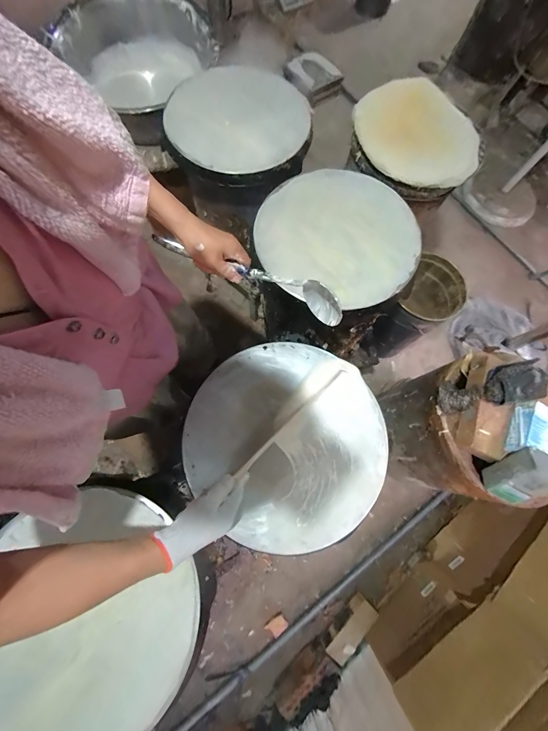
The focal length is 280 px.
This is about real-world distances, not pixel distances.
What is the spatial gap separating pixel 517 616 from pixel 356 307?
993 mm

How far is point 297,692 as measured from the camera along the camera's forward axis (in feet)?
3.243

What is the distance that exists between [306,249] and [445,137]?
2.084ft

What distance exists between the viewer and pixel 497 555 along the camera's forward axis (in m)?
0.935

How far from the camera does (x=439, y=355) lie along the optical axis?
1.442 metres

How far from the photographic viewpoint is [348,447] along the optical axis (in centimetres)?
54.5

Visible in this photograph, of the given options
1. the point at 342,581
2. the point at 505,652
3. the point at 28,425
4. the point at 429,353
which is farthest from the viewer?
the point at 429,353

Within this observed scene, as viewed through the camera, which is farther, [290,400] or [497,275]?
[497,275]

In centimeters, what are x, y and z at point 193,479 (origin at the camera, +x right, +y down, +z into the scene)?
(-14.9, 21.1, 52.6)

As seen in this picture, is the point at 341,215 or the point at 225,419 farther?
the point at 341,215

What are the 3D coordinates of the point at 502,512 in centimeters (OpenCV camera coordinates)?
(78.6, 50.4, 97.8)

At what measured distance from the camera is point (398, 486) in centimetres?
127.0

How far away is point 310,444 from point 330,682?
1.080 meters

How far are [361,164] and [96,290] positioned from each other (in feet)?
2.929

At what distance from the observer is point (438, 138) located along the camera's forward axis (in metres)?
0.853

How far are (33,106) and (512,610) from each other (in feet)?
4.435

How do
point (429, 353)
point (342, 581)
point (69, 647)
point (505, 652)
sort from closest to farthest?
point (69, 647) → point (505, 652) → point (342, 581) → point (429, 353)

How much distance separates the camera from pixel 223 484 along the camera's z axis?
0.468 meters

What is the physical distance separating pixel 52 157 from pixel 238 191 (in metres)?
0.740

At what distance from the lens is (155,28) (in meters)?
1.008

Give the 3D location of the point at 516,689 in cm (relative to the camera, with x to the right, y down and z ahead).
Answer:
(60.0, 80.2, 70.4)

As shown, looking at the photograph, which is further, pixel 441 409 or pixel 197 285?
pixel 197 285

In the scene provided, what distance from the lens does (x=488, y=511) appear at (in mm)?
1005
